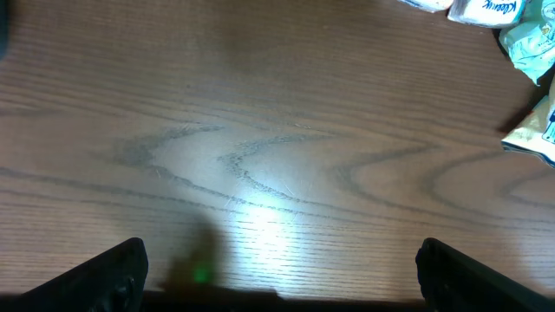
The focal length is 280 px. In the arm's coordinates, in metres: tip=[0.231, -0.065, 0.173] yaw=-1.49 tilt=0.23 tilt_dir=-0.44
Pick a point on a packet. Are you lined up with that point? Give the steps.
Packet: at (486, 13)
Going straight down, the gripper lands at: (256, 144)
Offset right in the image ≈ 0.194 m
Offset up in the image ≈ 0.116 m
Image right, in the arm's axes = (cos(yaw), sin(yaw)) = (cos(-1.49), sin(-1.49)) = (0.081, -0.997)
Image up, in the arm's axes = (-sin(yaw), cos(yaw)) = (0.997, 0.081)
Move = offset right × image right + offset up × image up = 0.194 × (0.081, -0.997) + 0.116 × (0.997, 0.081) = (0.131, -0.184) m
Target = tip + move = (0.231, -0.065) + (0.131, -0.184) = (0.362, -0.249) m
Length of the move = √(0.131² + (-0.184)²) = 0.226 m
Lined up (within 0.02 m)? 0.226 ≥ 0.02, so no
